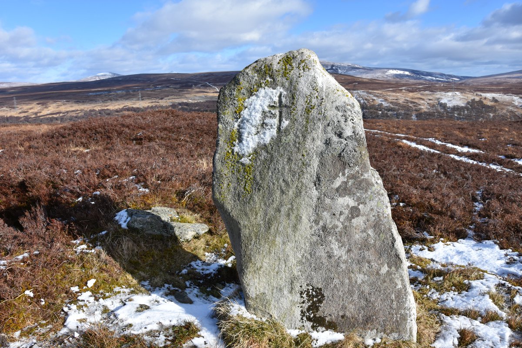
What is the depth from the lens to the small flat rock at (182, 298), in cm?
424.2
